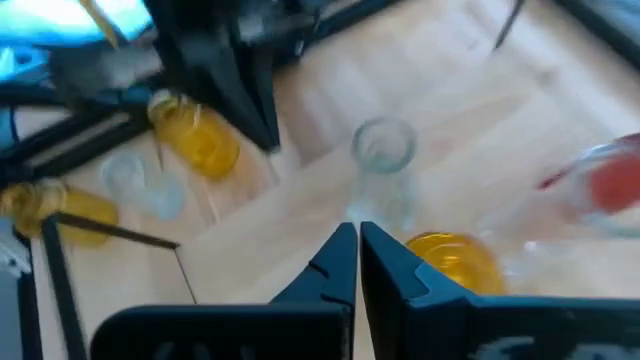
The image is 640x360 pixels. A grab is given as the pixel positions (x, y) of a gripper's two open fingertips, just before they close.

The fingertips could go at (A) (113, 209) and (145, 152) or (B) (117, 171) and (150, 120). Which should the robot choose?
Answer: A

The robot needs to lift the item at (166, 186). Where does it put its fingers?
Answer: [[105, 201], [166, 165]]

